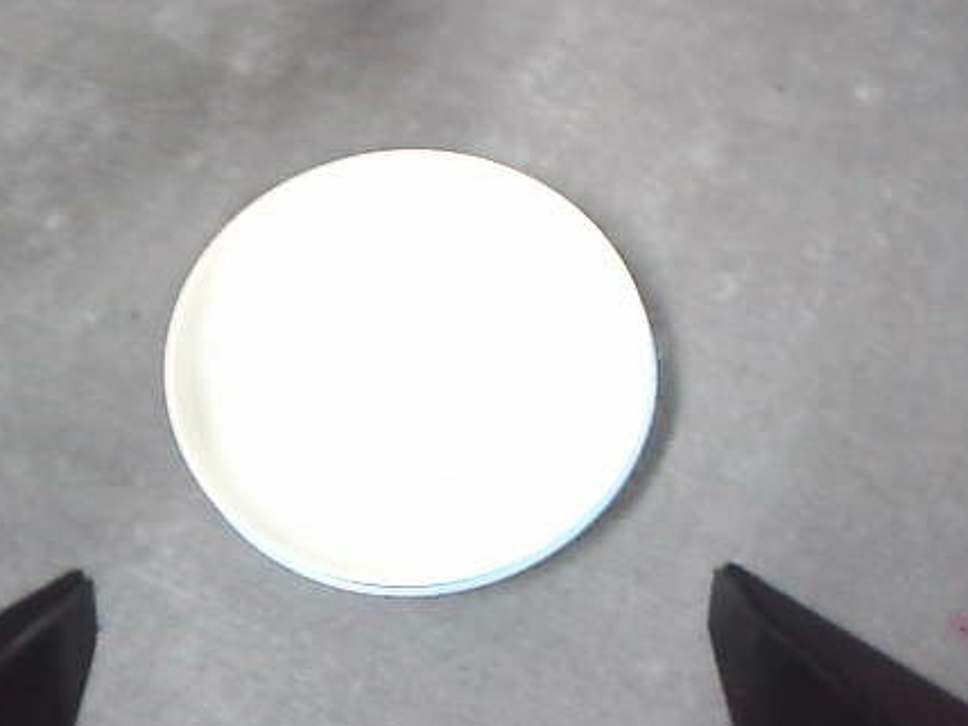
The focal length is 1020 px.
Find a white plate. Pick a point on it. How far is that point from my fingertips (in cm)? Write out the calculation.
Where the fingertips would meet: pixel (410, 601), depth ≈ 12.3 cm
White plate: pixel (408, 372), depth ≈ 45.3 cm
Ahead = object depth − fingertip depth = 45.3 − 12.3 = 33.0 cm
Right of the fingertips ≈ 0.2 cm
Down from the fingertips ≈ -2.3 cm
Total distance = √(ahead² + right² + down²) = √(33.0² + 0.2² + (-2.3)²) = 33.1 cm
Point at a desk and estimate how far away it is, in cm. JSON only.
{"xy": [883, 114], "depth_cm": 50.1}
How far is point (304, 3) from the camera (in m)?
0.587
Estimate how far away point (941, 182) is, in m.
0.477
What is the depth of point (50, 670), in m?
0.108
